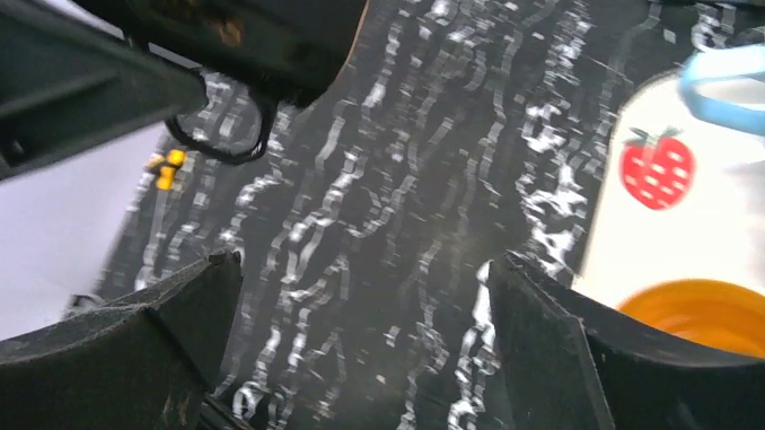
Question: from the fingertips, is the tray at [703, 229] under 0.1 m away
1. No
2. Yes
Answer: 1. No

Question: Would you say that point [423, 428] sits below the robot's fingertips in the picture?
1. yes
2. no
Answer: 1. yes

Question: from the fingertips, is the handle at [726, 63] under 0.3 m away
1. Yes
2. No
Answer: 1. Yes

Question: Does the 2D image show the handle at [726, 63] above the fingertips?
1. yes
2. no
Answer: 1. yes

